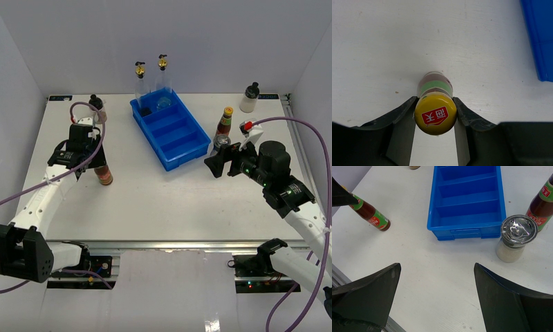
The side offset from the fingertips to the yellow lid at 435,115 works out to 0.002 m right.
